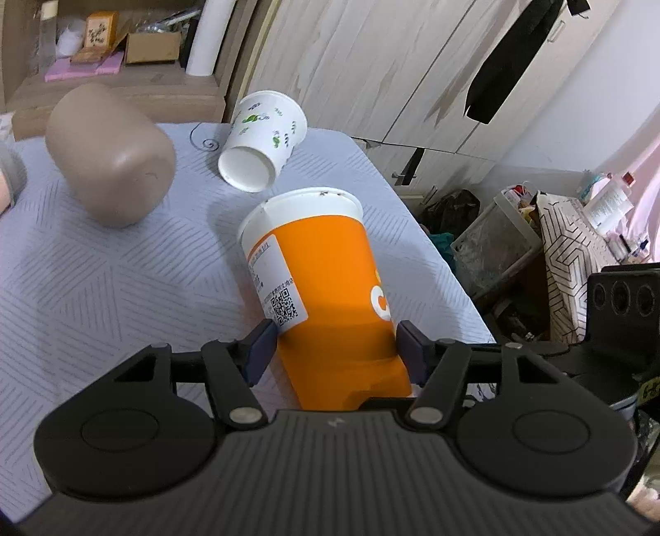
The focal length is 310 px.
Operator: how far is the cloth-covered table at [103, 288] from the point at [310, 373] in real life
(in centimeters)
Robot: approx. 14.2 cm
Operator: is the orange paper cup at [325, 288] further away than 20 cm from cam
Robot: no
Operator: Between the point at [464, 172] and the cloth-covered table at [103, 288], what's closest to the camera?
Robot: the cloth-covered table at [103, 288]
Operator: In this image, is the point at [241, 306] over 11 cm away from the camera?
Robot: yes
Operator: Camera distance of the tan cup at [111, 152] in centimeters?
Robot: approx. 14.0 cm
